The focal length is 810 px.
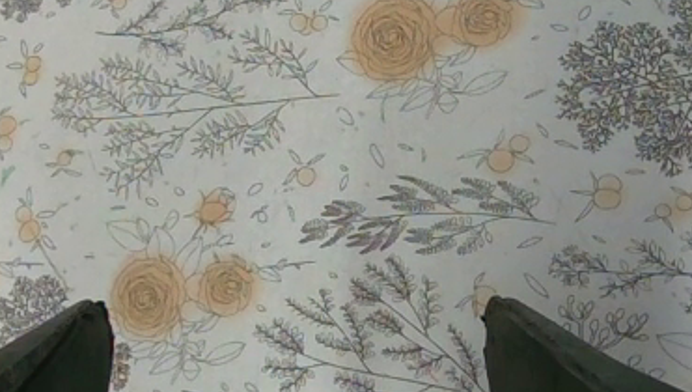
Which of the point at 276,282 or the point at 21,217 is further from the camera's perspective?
the point at 21,217

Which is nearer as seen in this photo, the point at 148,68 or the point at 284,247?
the point at 284,247

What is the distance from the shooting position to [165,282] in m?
0.389

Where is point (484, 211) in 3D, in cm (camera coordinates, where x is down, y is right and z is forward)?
(0.7, 6.0, 36.0)

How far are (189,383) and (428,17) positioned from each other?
20.5cm

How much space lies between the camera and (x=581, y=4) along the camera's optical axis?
367mm

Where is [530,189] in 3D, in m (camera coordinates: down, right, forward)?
(-0.003, 0.080, 0.357)

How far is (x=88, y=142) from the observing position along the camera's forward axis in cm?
41.3

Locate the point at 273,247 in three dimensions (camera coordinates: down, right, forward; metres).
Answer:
(0.024, -0.035, 0.380)

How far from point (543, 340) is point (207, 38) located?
32.3 cm

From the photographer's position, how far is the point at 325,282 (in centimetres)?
37.1

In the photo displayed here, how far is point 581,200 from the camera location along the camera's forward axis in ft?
1.153

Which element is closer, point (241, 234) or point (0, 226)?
point (241, 234)

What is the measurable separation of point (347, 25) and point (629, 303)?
18.0 centimetres

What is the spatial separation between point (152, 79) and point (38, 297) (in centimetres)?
12.6

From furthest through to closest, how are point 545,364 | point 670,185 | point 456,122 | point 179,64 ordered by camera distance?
point 179,64 > point 456,122 > point 670,185 > point 545,364

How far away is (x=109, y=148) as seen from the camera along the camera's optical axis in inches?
16.12

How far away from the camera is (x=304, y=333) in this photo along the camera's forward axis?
1.209 feet

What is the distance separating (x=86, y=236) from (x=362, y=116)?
15.3 centimetres

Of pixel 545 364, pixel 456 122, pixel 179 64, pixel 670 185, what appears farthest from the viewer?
pixel 179 64

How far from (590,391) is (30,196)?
14.71 inches

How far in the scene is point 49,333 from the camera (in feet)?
0.394

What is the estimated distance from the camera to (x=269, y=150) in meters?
0.389
